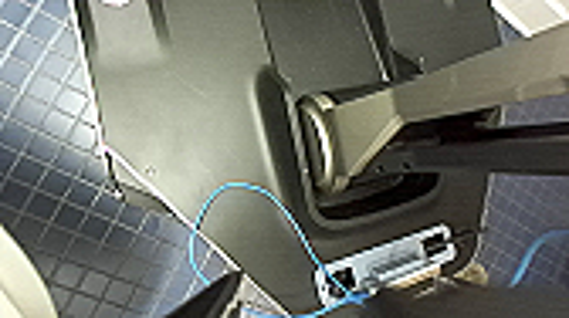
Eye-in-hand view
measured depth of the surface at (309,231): 39.7 cm
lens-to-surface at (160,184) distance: 35.5 cm
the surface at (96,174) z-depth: 61.7 cm
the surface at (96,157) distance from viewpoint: 62.1 cm
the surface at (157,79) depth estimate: 36.1 cm
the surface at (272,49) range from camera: 43.5 cm
